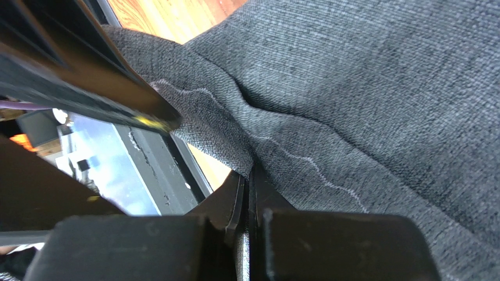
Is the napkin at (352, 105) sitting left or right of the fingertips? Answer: Confirmed: right.
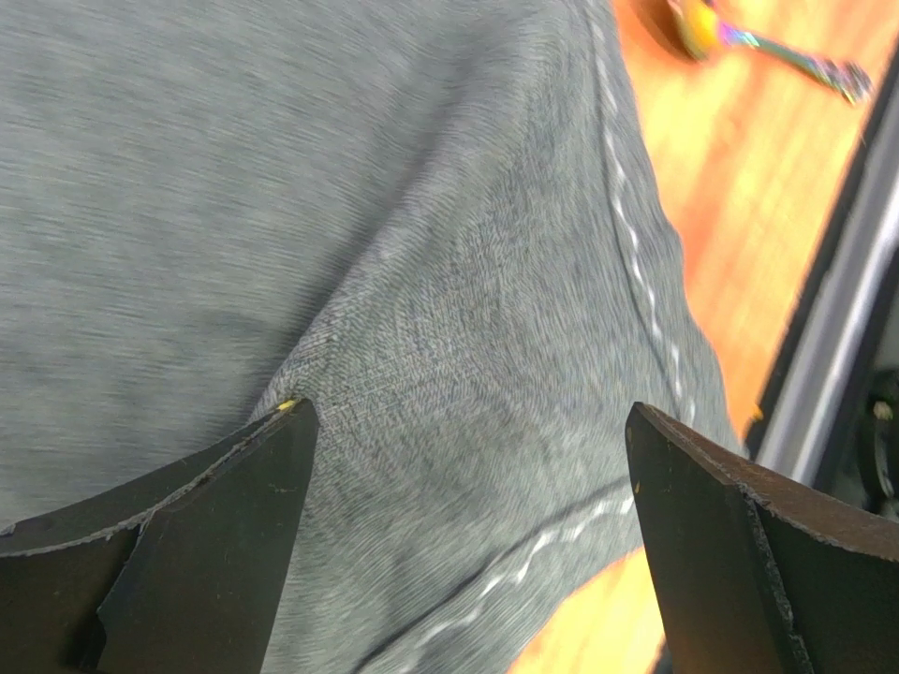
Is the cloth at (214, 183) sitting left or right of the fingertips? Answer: Confirmed: left.
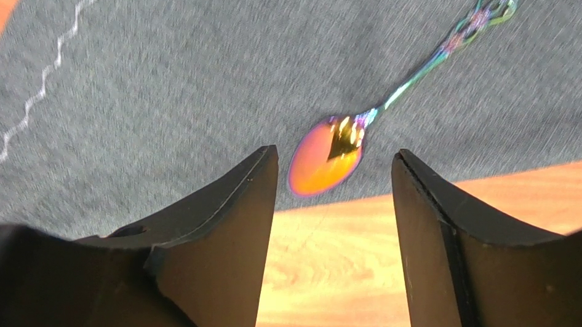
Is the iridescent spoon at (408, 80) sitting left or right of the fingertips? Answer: Confirmed: right.
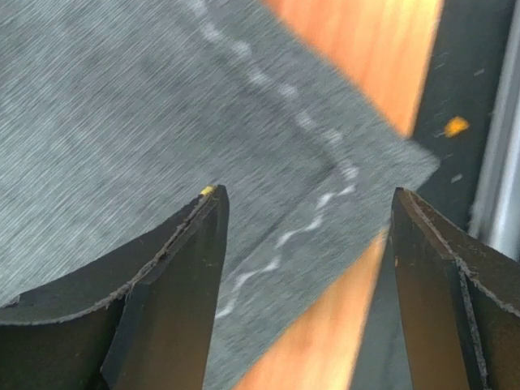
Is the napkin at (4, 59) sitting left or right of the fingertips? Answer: Confirmed: left.
